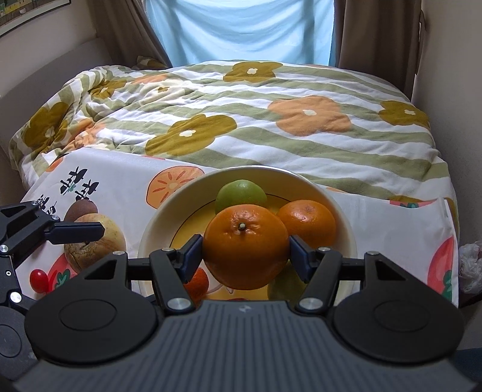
Operator: Is the orange seen at (245, 242) less than 10 cm wide from edge to edge? Format: JSON
Robot: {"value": true}
Operator: Which way must the brown fruit seen at (82, 207) move to reach the orange seen at (245, 242), left or right? Format: JSON
Robot: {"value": "right"}
Operator: Is the brown fruit seen at (82, 207) sitting left or right of the round glazed bowl seen at (184, 215) in the photo? Format: JSON
Robot: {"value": "left"}
Operator: Does the orange seen at (245, 242) lie closer to the camera than the round glazed bowl seen at (184, 215), or farther from it? Format: JSON
Robot: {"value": "closer"}
